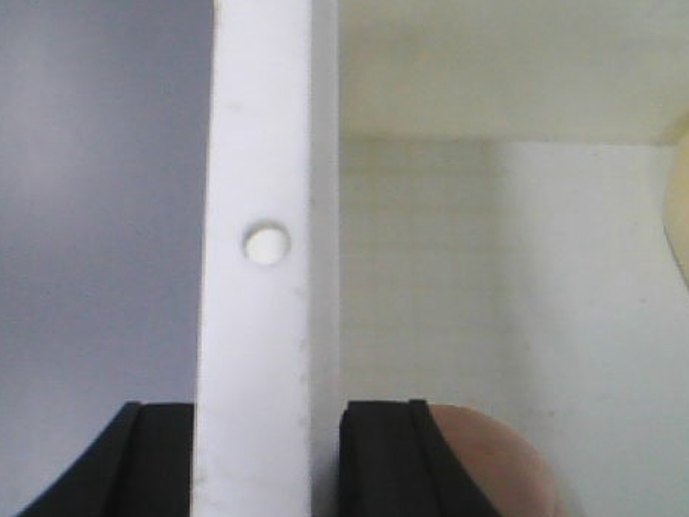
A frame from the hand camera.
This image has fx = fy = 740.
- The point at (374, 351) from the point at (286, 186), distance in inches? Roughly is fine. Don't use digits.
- nine inches
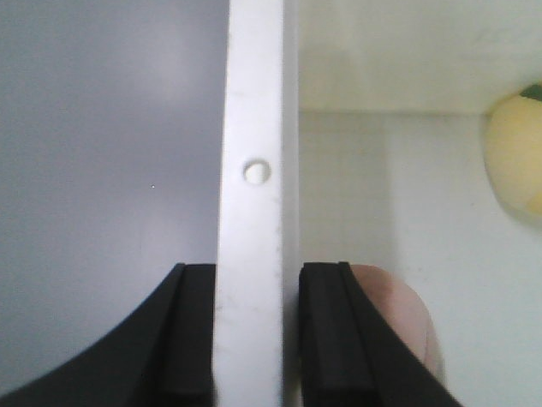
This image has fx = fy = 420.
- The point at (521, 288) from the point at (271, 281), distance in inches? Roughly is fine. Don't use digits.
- eleven inches
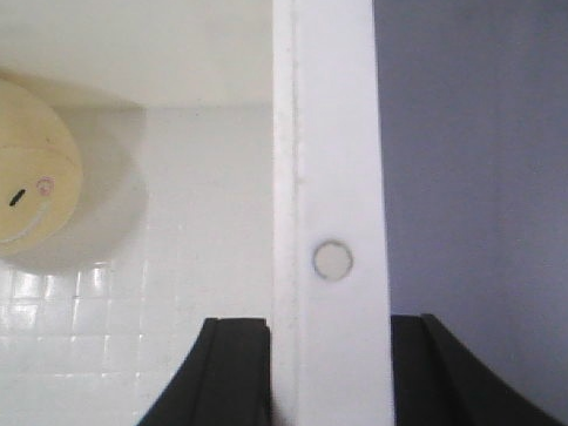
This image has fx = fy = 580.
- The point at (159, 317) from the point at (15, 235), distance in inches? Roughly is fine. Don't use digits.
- three inches
